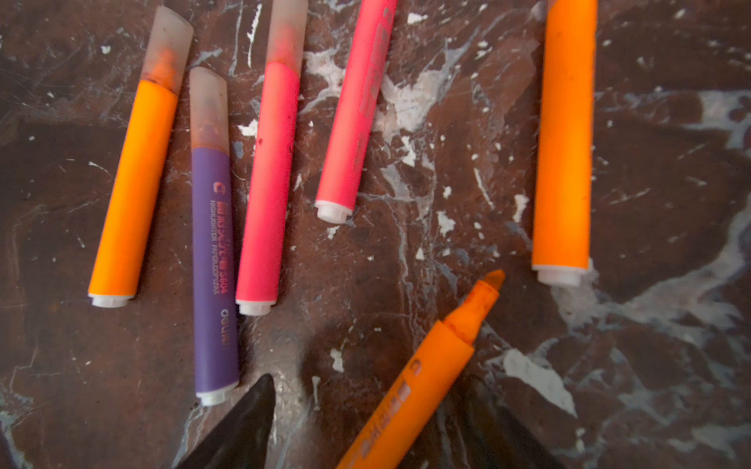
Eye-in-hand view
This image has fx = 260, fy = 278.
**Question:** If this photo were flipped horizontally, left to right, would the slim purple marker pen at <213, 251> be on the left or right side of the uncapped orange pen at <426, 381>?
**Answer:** right

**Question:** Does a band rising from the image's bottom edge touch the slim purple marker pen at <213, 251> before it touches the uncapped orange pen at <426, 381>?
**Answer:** no

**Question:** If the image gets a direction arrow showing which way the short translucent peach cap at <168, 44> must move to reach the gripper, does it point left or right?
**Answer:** right

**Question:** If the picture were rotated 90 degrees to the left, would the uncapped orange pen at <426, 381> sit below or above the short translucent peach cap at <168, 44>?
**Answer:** above

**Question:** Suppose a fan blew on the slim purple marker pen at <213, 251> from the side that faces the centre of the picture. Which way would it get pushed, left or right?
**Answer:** left

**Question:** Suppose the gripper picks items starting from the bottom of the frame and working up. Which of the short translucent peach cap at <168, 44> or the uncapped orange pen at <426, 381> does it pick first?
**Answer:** the uncapped orange pen

